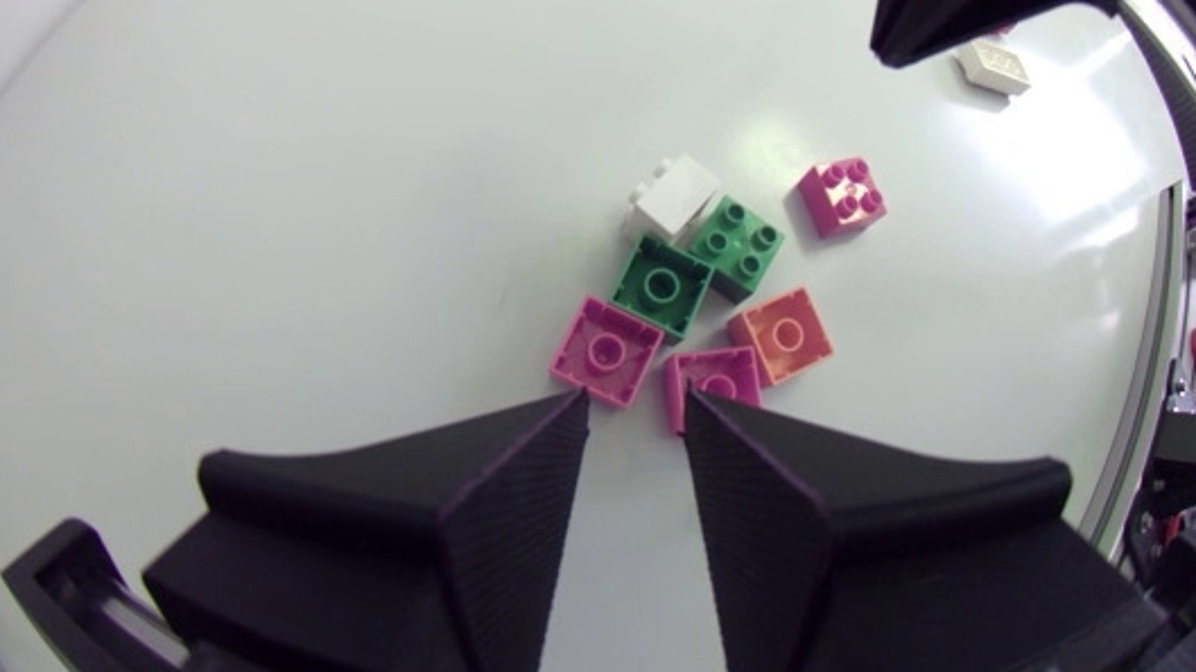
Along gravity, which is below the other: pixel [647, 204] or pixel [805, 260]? pixel [805, 260]
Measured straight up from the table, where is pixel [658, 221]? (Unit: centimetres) 3.1
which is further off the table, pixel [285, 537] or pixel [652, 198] pixel [285, 537]
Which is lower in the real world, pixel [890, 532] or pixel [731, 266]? pixel [731, 266]
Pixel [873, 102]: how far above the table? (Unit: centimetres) 0.0
